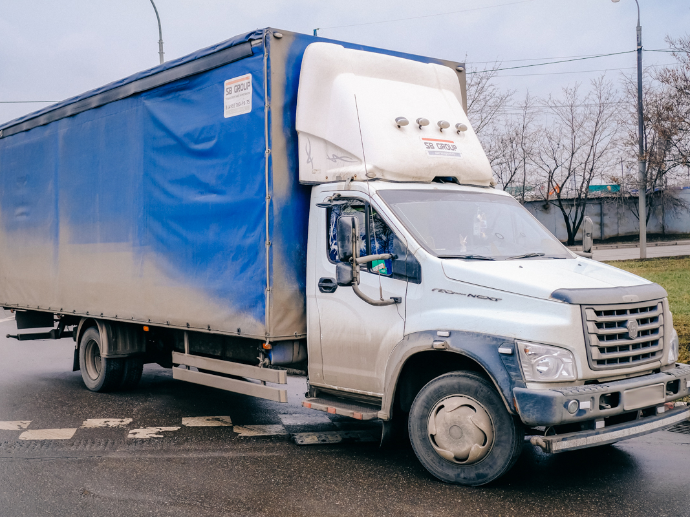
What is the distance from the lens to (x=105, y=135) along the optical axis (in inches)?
323

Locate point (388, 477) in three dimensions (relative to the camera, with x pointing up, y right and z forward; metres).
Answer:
(-1.73, 0.34, 5.42)

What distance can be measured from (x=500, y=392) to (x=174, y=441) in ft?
11.0

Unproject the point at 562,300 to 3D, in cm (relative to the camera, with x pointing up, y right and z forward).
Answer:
(-28, 147, 464)

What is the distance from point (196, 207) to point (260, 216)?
108 cm

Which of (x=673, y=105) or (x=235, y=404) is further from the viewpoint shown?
(x=673, y=105)

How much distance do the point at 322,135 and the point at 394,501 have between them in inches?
122

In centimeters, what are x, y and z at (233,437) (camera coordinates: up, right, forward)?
(-175, -109, 672)

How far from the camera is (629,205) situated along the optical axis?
44.2 metres

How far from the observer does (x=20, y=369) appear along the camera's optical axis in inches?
415

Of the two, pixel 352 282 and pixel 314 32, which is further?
pixel 314 32

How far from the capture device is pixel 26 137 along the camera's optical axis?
976 cm

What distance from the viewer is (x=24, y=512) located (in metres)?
4.69

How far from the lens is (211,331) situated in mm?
6623

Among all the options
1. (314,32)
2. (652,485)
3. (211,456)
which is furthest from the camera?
(314,32)

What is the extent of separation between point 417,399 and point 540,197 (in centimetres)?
3979

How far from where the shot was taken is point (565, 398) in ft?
14.6

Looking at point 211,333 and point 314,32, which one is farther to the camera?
point 314,32

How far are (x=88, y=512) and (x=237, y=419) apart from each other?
9.16 ft

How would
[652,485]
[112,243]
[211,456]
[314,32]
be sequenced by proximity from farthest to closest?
[314,32], [112,243], [211,456], [652,485]

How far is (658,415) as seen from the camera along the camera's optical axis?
5.08 m

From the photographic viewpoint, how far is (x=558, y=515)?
15.0ft

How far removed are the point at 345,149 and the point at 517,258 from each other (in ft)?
5.68
